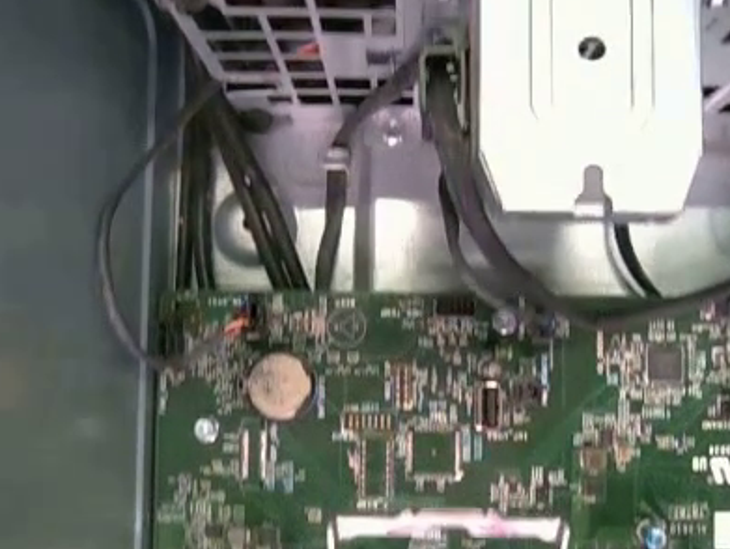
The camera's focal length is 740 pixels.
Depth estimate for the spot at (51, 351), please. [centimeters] The camera is 17.5 cm from the spot at (51, 351).
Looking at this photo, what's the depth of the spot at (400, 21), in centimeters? 19.1 cm from the camera.
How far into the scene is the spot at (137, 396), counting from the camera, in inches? Looks like 9.1 in.
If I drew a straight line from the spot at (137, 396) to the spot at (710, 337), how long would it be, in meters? About 0.182 m, straight-line.
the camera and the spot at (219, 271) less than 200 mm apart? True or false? False
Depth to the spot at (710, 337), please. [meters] About 0.231 m.
